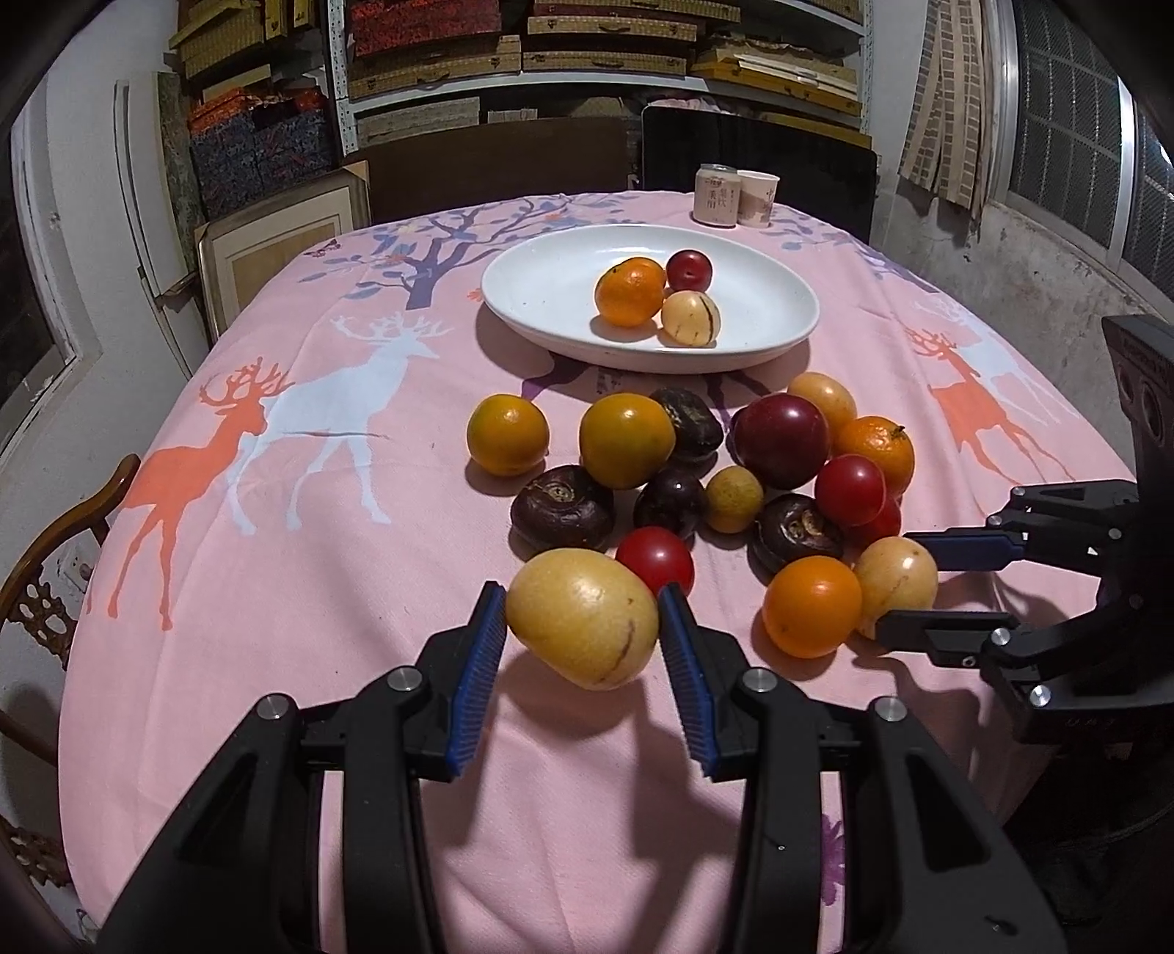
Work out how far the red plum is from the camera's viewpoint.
Approximately 314 millimeters.

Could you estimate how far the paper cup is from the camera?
Approximately 523 millimeters.

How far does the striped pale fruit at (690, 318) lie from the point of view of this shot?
Approximately 265 millimeters.

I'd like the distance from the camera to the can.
Approximately 513 millimeters.

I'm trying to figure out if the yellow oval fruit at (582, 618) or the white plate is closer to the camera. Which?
The yellow oval fruit.

